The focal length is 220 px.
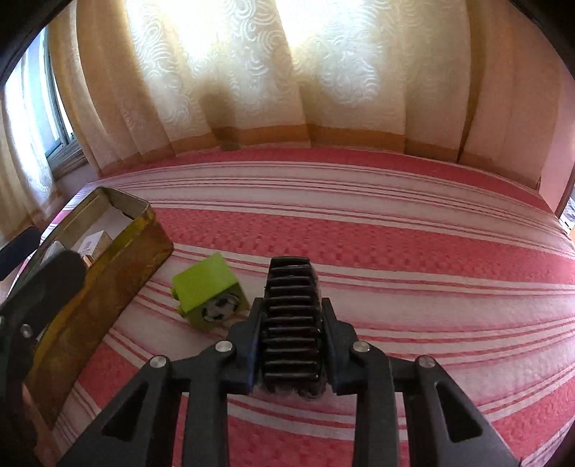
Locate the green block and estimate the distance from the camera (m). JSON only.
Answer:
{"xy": [208, 292], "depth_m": 0.120}

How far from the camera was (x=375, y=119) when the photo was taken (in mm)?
264

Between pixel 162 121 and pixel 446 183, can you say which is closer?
pixel 446 183

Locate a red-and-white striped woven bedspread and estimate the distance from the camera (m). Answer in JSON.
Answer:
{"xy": [395, 229], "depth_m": 0.185}

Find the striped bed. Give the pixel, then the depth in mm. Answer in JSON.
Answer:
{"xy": [395, 251], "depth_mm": 168}

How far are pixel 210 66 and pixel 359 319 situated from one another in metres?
0.39

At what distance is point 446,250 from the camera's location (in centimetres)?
16.2

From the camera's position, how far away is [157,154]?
0.36 metres

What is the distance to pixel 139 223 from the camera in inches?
5.80

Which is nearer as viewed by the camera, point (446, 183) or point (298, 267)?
point (298, 267)

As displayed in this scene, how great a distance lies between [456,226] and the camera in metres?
0.18

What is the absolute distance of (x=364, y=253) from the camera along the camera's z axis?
0.17 metres

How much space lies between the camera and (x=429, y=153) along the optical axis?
0.928 ft

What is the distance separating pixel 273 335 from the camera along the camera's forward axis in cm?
8.7

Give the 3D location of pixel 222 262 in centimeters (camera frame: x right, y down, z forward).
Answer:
(-4.3, 0.9, 13.5)

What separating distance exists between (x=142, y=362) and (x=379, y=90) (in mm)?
388

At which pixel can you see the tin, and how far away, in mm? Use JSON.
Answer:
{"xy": [108, 273], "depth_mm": 127}

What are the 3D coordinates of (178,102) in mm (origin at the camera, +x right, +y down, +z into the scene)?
(-182, -235, 266)

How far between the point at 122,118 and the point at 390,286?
0.52 m

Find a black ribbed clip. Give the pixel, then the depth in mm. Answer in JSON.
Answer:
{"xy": [292, 323], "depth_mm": 91}

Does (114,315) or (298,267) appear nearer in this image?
(298,267)

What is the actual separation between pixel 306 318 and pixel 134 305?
154 mm
